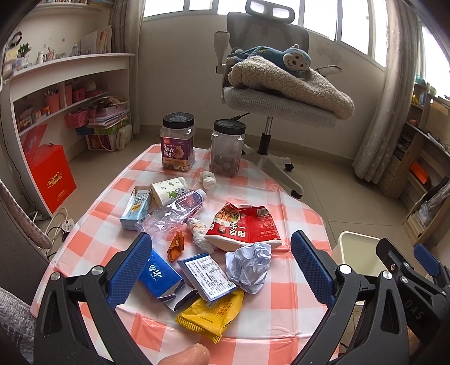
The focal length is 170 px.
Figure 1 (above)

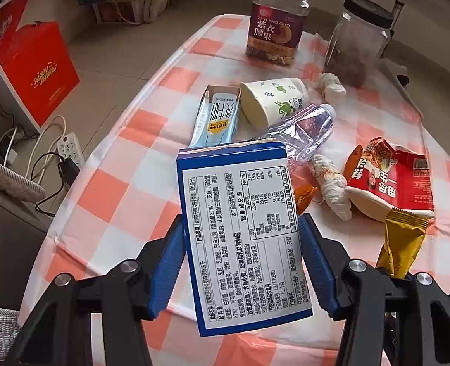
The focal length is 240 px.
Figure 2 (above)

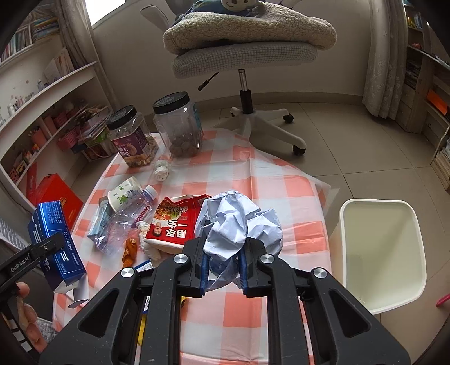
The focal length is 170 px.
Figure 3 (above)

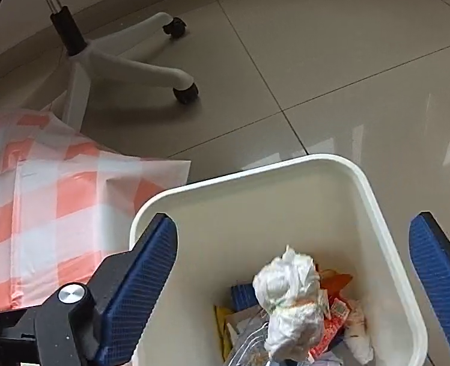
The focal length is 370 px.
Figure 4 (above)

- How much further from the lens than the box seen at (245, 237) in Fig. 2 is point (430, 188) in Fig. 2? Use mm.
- About 122 millimetres
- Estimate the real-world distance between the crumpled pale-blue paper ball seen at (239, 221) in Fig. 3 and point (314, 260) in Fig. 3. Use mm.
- About 210 millimetres
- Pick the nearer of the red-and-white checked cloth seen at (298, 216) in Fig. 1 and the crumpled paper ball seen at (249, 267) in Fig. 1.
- The crumpled paper ball
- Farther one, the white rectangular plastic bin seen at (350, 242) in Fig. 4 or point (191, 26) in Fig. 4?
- Point (191, 26) in Fig. 4
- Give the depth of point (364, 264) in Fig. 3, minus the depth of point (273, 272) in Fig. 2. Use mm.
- 209 millimetres
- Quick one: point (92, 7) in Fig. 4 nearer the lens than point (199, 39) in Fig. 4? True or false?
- False
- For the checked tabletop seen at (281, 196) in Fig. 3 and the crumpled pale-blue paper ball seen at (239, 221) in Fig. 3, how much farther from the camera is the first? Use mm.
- About 221 millimetres
